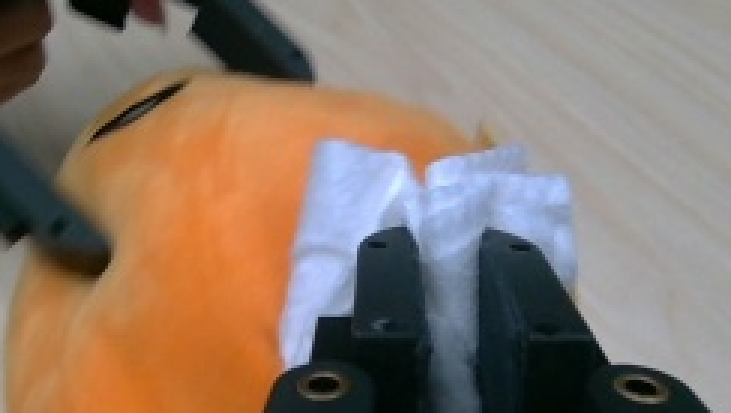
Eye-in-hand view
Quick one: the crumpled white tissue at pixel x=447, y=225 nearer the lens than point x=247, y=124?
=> Yes.
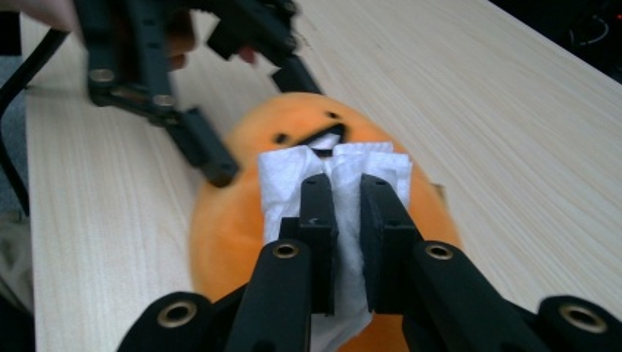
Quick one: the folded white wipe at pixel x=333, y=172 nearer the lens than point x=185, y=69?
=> Yes.
